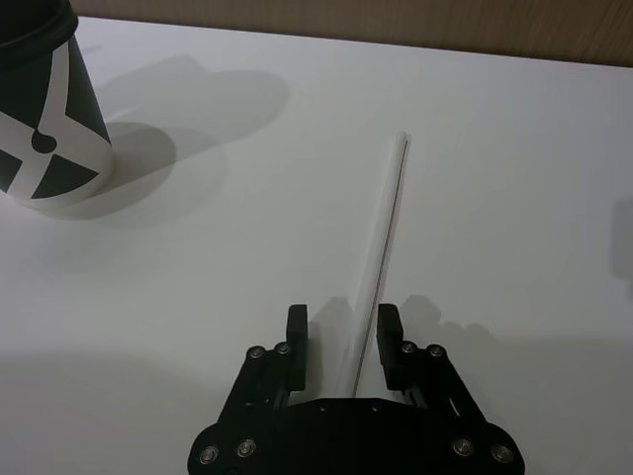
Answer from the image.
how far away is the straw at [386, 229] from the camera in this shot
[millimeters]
Approx. 228 mm
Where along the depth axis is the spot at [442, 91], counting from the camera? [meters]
Approx. 0.298 m
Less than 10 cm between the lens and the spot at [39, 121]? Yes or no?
No
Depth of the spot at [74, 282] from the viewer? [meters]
Approx. 0.207 m
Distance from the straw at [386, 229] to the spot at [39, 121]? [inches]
Approx. 7.4 in
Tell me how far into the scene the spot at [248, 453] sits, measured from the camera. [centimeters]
Approx. 10.0 cm
